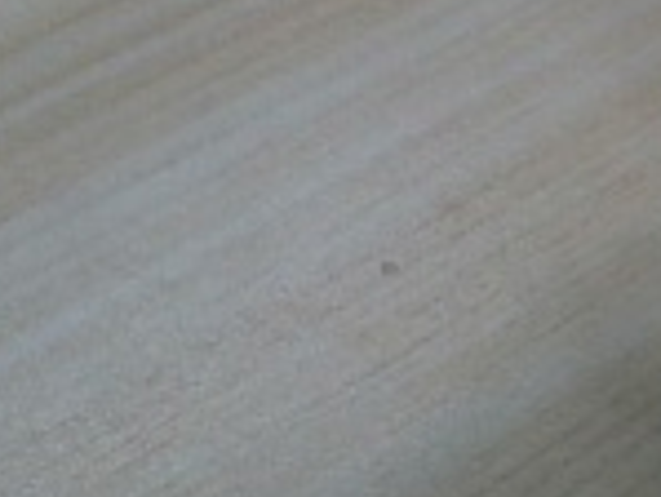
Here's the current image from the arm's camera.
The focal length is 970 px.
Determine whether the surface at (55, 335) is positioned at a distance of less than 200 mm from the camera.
Yes
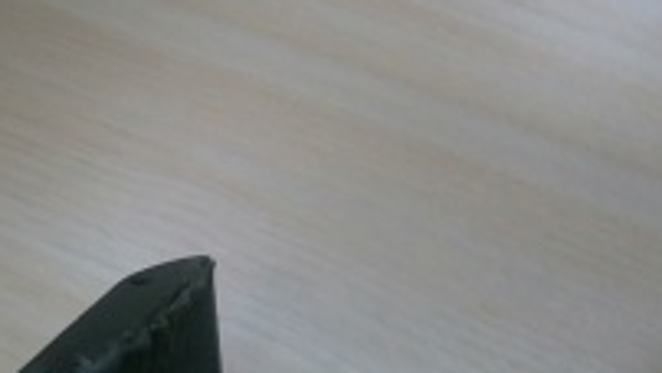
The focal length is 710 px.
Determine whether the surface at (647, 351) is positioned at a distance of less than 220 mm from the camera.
Yes
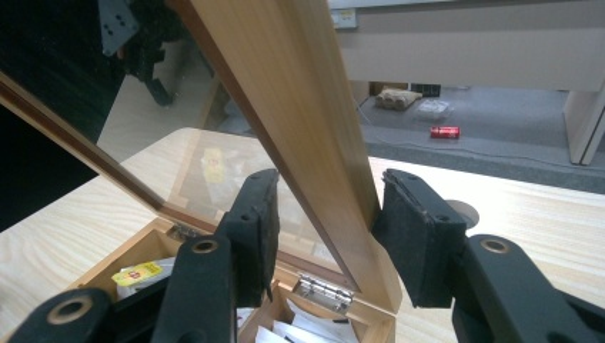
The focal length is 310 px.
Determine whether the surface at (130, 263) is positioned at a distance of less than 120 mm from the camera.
No
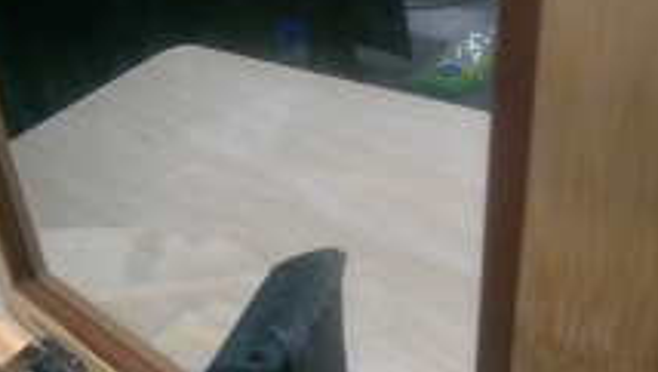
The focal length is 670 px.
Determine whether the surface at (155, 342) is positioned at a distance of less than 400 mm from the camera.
Yes
